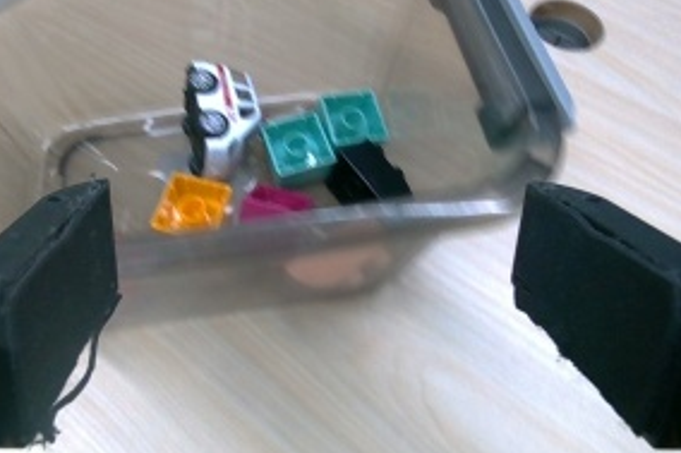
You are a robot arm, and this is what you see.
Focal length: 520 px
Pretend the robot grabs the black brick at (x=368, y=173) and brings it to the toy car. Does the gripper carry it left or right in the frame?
Left.

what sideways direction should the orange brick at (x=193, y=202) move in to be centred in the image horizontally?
Right.

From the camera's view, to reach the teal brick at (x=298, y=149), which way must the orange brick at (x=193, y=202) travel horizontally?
Right.

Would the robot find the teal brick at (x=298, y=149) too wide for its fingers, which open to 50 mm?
No.

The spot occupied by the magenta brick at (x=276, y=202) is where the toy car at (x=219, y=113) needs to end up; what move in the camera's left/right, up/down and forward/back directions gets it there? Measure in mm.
Right by 29 mm, then down by 45 mm, then back by 4 mm.

